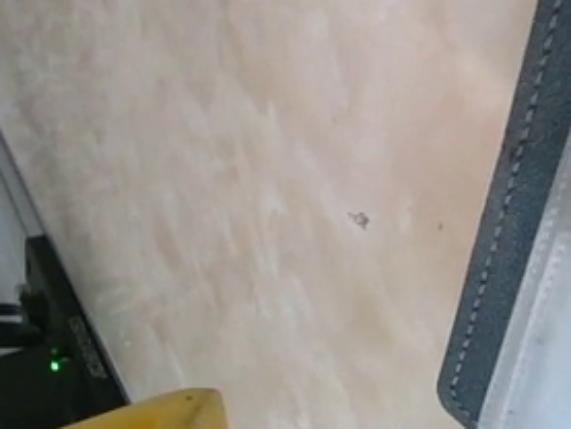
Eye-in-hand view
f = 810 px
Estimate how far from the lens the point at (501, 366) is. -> ~4.9 inches.
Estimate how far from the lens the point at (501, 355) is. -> ~4.9 inches.
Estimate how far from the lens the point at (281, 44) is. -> ~7.7 inches.
